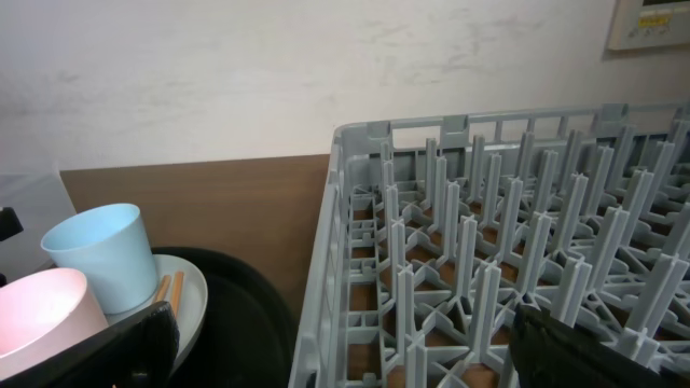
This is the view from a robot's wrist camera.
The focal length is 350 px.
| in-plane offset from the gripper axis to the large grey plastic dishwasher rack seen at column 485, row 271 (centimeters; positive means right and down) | [8.5, 5.7] |
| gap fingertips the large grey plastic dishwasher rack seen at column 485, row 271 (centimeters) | 14.2 |
